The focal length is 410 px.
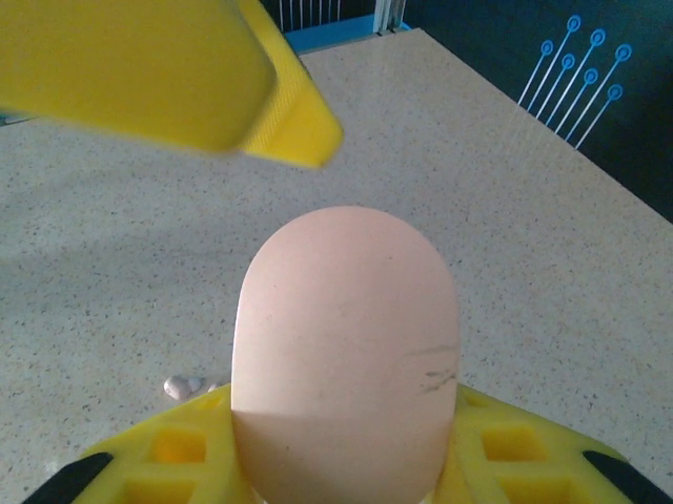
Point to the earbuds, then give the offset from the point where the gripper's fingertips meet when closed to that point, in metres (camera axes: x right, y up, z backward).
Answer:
[181, 386], offset (-0.128, -0.071, -0.238)

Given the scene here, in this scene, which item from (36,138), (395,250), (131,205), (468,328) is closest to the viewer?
(395,250)

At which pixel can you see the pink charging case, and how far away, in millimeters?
[344,348], 70 millimeters

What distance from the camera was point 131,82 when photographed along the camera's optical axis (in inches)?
2.22

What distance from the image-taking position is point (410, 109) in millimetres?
583

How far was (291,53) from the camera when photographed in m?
0.129

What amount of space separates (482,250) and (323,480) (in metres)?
0.407

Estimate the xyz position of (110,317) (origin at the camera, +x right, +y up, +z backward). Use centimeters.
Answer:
(-20.6, -5.6, -37.1)

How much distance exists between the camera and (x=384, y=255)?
0.070 meters

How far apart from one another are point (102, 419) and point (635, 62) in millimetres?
643

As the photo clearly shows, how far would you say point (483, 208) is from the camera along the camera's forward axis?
480 mm

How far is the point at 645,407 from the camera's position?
0.354 meters

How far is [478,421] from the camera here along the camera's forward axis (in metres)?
0.072

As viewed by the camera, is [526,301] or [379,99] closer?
[526,301]

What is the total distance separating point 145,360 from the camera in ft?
1.149

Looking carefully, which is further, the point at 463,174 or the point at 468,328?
the point at 463,174

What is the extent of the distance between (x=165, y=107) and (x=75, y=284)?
401mm

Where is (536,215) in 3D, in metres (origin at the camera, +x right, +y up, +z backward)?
(0.232, 0.047, -0.479)

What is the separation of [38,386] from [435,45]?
71.8 cm
